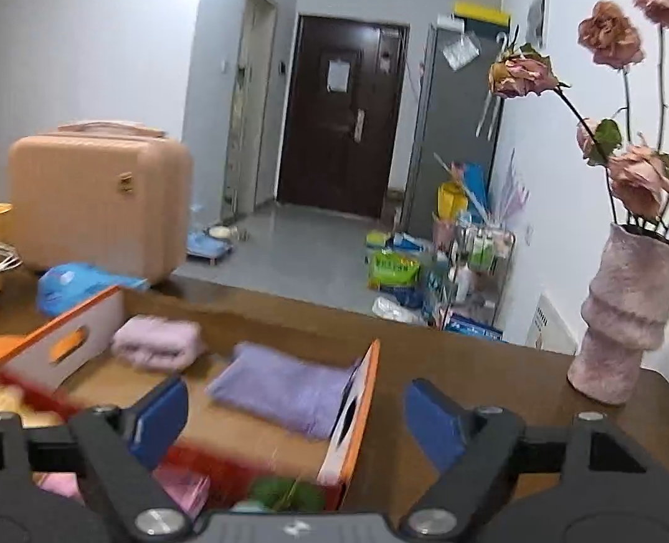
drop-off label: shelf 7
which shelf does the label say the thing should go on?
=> shelf 7
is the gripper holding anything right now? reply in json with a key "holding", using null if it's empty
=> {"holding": null}
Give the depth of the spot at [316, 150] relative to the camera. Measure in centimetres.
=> Approximately 476 cm.
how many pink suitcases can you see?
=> there is one pink suitcase.
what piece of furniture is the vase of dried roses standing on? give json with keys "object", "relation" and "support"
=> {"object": "vase of dried roses", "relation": "on", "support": "brown table"}
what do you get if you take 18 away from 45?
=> 45 minus 18 is 27.
